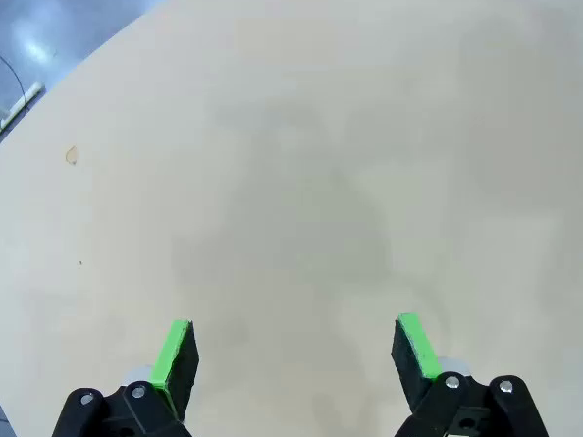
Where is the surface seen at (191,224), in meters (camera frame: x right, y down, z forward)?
(-0.078, 0.004, 0.271)

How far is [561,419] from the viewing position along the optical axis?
0.206 m

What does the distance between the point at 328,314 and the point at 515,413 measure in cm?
17.1

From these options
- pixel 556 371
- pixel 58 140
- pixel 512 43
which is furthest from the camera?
pixel 58 140

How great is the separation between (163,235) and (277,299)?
0.104m

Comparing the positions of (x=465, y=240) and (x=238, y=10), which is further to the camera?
(x=238, y=10)

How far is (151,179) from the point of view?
281mm

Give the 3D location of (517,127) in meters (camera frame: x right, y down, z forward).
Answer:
(0.188, -0.077, 0.248)

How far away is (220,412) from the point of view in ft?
0.810

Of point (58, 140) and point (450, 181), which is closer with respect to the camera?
point (450, 181)

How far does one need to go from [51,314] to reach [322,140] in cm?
29.4

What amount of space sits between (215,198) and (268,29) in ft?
0.521

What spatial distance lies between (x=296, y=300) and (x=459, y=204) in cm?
14.1

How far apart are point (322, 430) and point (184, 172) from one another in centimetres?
23.0

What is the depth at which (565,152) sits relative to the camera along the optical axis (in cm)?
24.0

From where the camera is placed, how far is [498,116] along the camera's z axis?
252 millimetres

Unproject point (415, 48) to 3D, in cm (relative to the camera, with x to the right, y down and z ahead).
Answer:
(10.5, -14.6, 26.9)

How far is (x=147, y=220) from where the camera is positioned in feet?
0.907

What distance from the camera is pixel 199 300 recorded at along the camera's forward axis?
26.2cm

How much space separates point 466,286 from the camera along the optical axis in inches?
9.36

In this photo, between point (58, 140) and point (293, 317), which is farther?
point (58, 140)

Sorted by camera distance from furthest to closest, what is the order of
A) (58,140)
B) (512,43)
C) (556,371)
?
(58,140) → (512,43) → (556,371)

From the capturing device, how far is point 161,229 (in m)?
0.274
